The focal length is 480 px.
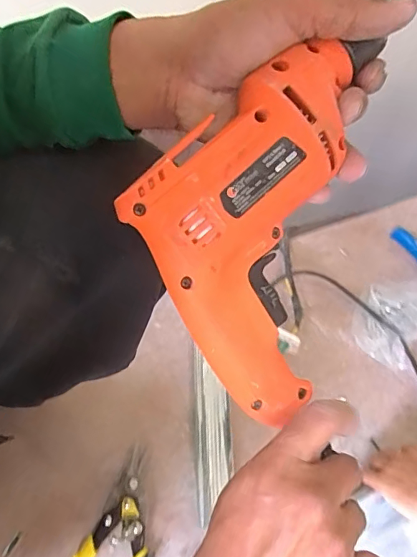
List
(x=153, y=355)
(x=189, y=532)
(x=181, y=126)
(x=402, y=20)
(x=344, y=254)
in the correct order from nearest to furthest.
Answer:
(x=402, y=20) < (x=181, y=126) < (x=189, y=532) < (x=153, y=355) < (x=344, y=254)

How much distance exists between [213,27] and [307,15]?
0.052m

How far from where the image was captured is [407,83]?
136.8cm

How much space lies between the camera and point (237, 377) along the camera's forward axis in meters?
0.297

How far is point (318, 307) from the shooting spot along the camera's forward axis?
76.5 centimetres

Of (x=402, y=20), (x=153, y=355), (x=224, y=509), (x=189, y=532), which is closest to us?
(x=224, y=509)

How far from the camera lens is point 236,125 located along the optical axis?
28.2 centimetres

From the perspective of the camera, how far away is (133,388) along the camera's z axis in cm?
68.6

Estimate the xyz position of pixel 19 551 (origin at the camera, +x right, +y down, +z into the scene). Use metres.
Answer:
(-0.239, 0.344, 0.556)

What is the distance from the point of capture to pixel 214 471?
0.626m

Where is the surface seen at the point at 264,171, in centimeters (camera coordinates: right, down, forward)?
(3.0, -5.8, 27.5)

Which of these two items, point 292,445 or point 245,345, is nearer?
point 292,445

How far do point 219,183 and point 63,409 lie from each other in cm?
50.3

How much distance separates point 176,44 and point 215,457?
0.514 meters

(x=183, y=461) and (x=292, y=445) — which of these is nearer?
(x=292, y=445)

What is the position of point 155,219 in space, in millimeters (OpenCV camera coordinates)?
(-31, -33, 274)

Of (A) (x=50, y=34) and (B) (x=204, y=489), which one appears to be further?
(B) (x=204, y=489)

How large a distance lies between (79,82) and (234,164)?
129 millimetres

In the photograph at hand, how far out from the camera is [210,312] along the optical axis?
0.285 meters

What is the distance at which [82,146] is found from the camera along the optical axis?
341mm

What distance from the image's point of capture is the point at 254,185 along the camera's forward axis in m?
0.274

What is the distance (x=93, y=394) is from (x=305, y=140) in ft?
1.694

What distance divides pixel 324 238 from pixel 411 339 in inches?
8.60
